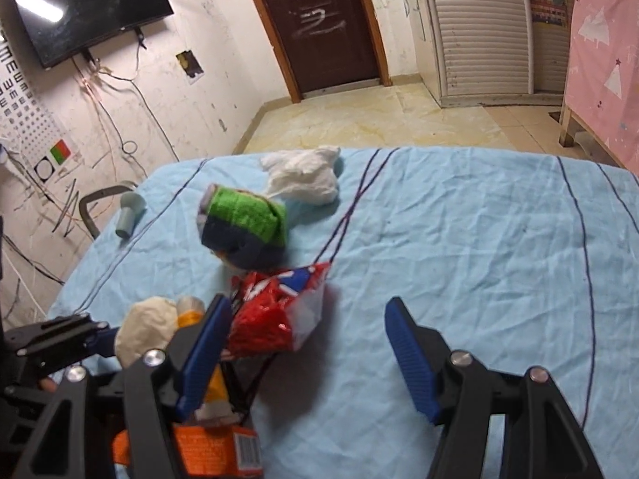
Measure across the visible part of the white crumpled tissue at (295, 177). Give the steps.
Physical size ~ 5.1 cm
Endpoints: (266, 181), (335, 174)
Apparent size = sqrt((335 - 266)**2 + (181 - 174)**2) = 69 px
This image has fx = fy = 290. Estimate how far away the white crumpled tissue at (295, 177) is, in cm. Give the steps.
Depth = focal length * physical size / apparent size = 290 * 5.1 / 69 = 21.4 cm
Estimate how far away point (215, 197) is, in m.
0.170
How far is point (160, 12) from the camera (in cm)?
105.9
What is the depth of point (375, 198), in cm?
19.7
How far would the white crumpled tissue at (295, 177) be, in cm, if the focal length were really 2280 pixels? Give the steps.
Depth = focal length * physical size / apparent size = 2280 * 5.1 / 69 = 168.5 cm
